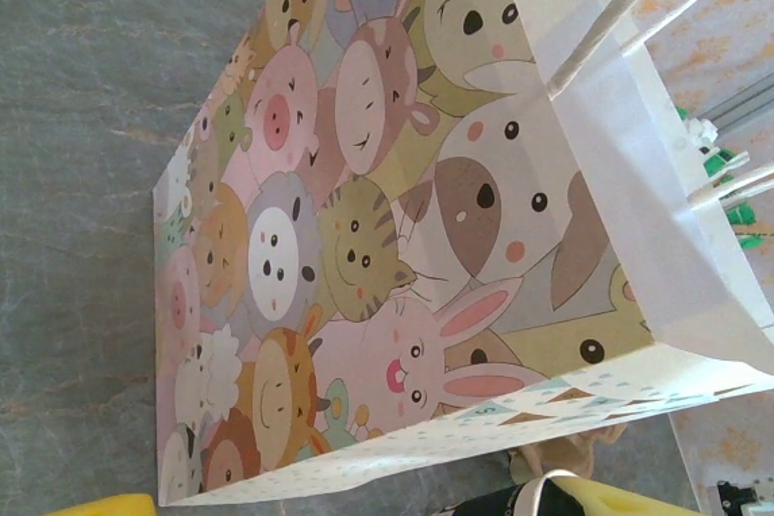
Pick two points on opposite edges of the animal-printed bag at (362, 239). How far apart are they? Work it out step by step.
True span ≈ 30.0 cm
Edge pixels: (155, 246), (728, 228)
Span in the image = sqrt((728 - 155)^2 + (246 - 228)^2) = 573 px
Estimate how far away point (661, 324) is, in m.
0.11
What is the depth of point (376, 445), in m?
0.18
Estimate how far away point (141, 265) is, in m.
0.34
